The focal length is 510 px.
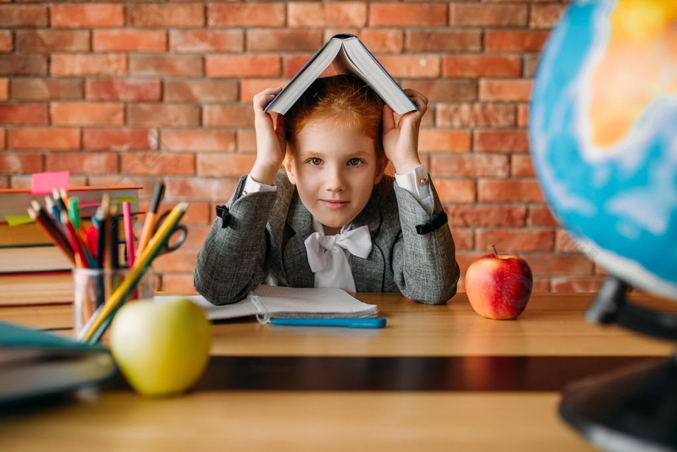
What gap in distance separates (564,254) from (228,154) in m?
1.26

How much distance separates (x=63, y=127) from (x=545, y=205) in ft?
5.66

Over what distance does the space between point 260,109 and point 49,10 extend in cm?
121

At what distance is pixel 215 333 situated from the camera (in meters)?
0.69

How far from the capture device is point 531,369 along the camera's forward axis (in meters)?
0.53

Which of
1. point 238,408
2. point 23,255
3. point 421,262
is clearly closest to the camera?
point 238,408

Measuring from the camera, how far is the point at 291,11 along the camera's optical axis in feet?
5.77

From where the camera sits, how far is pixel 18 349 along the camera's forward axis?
0.40 metres

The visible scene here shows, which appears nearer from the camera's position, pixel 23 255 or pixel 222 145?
pixel 23 255

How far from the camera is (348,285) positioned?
1.21m

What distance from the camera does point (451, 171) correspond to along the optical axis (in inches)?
71.0

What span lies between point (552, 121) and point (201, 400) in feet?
1.18

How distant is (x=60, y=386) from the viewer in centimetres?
42

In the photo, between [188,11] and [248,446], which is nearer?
[248,446]

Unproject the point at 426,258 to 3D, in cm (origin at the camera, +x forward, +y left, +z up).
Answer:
(102, -18, -6)

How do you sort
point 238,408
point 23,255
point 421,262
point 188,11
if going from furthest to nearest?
1. point 188,11
2. point 421,262
3. point 23,255
4. point 238,408

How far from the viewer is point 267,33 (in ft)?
5.79

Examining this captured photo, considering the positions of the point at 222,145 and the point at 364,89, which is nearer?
the point at 364,89

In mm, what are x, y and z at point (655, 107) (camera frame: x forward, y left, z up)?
(312, -193, 72)

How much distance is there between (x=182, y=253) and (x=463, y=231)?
3.31 ft

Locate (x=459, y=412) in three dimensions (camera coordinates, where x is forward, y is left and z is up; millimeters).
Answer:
(419, -99, -153)

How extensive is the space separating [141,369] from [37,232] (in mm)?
362

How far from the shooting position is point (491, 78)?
1785mm
